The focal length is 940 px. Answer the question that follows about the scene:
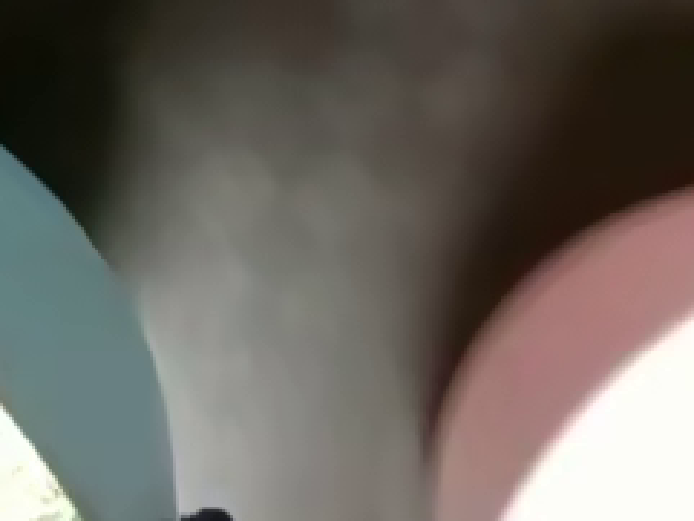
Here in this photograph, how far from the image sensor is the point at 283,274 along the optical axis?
0.157m

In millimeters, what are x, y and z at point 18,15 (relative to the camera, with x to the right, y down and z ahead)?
(-47, -36, 129)

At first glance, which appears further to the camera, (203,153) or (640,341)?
(203,153)

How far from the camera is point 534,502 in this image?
0.122 metres

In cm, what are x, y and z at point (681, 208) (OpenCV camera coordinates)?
(5.2, -0.9, 16.3)

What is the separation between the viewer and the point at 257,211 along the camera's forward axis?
0.497 ft

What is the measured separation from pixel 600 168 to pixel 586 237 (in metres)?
0.012

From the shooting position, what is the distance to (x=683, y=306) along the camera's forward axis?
0.123 meters

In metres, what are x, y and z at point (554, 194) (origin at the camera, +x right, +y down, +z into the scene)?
(0.033, -0.011, 0.165)

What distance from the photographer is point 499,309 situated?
170 millimetres

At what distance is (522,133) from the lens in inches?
6.26

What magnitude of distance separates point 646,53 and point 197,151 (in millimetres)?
73

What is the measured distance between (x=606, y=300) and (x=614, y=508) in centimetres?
6.2

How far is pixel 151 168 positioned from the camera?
5.66 inches

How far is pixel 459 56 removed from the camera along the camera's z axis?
15.1 centimetres

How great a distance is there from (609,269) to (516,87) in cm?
3.1

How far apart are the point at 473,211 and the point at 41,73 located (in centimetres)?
7.4

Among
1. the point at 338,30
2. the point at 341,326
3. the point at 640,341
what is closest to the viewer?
the point at 640,341

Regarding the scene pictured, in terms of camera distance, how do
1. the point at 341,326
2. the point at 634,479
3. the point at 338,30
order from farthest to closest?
the point at 634,479, the point at 341,326, the point at 338,30

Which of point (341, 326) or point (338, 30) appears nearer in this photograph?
point (338, 30)

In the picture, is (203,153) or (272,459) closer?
(203,153)

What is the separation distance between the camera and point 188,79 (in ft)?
0.459
